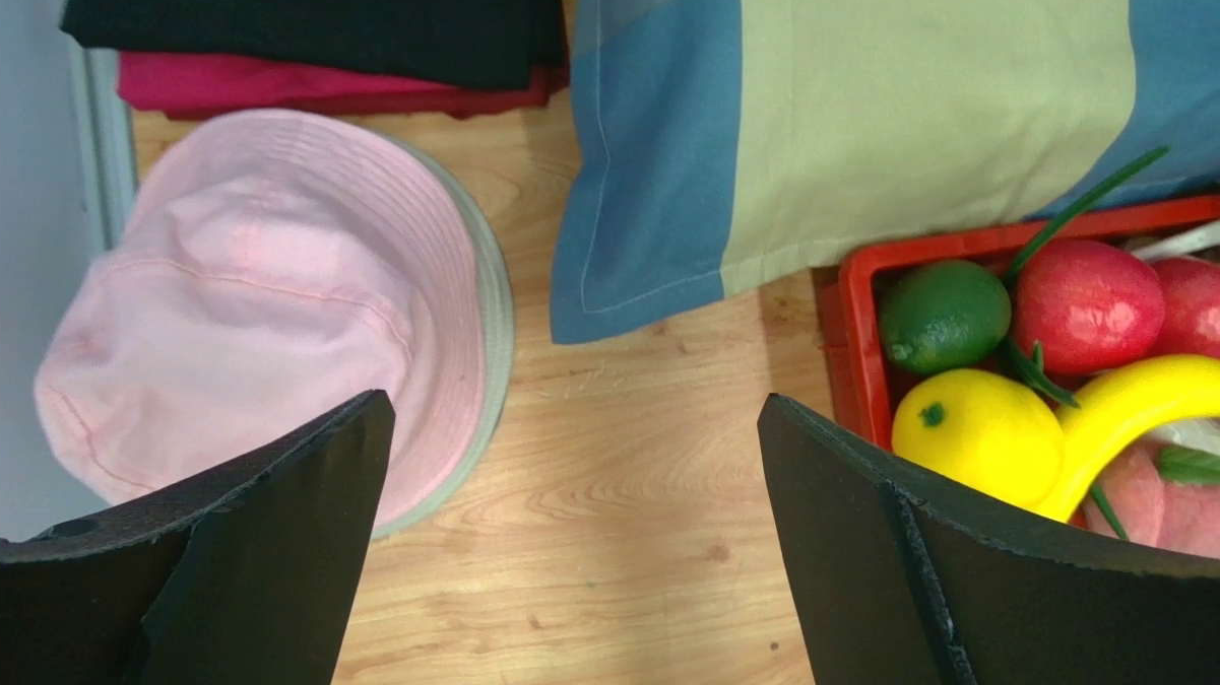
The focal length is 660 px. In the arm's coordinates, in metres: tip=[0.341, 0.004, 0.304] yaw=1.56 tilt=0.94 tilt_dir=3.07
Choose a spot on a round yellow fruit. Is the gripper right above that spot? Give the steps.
Round yellow fruit: pixel (973, 429)
Going straight down, the gripper lands at: (544, 382)
Offset right in the image ≈ 0.211 m
Offset up in the image ≈ -0.021 m
Image right, in the arm's axes = (cos(yaw), sin(yaw)) = (cos(1.56), sin(1.56)) = (0.011, 1.000)
Image up, in the arm's axes = (-sin(yaw), cos(yaw)) = (-1.000, 0.011)
Move = offset right × image right + offset up × image up = 0.211 × (0.011, 1.000) + (-0.021) × (-1.000, 0.011) = (0.023, 0.211) m
Goal = tip + move = (0.341, 0.004) + (0.023, 0.211) = (0.364, 0.215) m
Distance to move = √(0.023² + 0.211²) = 0.212 m
Lined up (within 0.02 m)? 0.212 ≥ 0.02, so no
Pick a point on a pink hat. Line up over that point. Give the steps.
Pink hat: pixel (292, 290)
Going straight down, the gripper lands at: (544, 382)
Offset right in the image ≈ -0.112 m
Offset up in the image ≈ 0.042 m
Image right, in the arm's axes = (cos(yaw), sin(yaw)) = (cos(1.56), sin(1.56)) = (0.011, 1.000)
Image up, in the arm's axes = (-sin(yaw), cos(yaw)) = (-1.000, 0.011)
Move = offset right × image right + offset up × image up = -0.112 × (0.011, 1.000) + 0.042 × (-1.000, 0.011) = (-0.043, -0.112) m
Goal = tip + move = (0.341, 0.004) + (-0.043, -0.112) = (0.298, -0.108) m
Distance to move = √((-0.043)² + (-0.112)²) = 0.120 m
Lined up already (within 0.02 m)? 0.120 ≥ 0.02, so no
